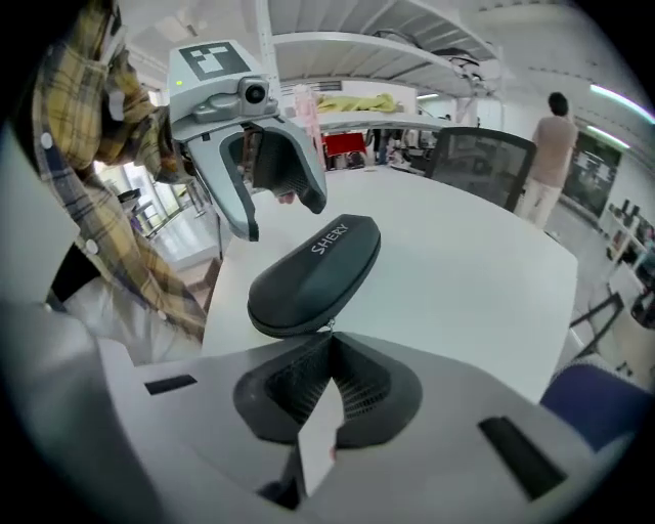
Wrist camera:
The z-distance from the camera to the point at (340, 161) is 121 inches.
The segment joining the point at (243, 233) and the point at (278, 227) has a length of 9 inches.
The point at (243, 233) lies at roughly 4 inches from the camera.
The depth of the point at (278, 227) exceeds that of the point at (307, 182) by 7 inches.
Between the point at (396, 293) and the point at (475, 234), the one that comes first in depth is the point at (396, 293).
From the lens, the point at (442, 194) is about 13 inches away.
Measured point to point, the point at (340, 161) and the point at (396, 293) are 143 inches apart.
